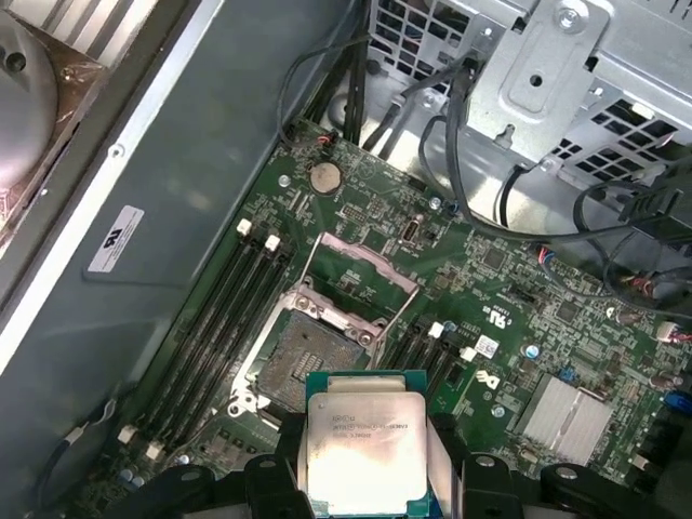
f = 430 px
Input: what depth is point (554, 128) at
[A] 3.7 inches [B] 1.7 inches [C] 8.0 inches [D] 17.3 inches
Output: C
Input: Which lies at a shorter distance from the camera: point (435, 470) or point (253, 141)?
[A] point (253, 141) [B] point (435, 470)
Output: B
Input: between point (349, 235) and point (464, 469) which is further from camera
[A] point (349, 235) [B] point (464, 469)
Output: A
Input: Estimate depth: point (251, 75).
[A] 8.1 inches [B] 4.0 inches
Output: A
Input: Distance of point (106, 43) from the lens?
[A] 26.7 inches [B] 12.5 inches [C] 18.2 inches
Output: B
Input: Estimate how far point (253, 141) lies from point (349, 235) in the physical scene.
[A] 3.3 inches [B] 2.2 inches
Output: A
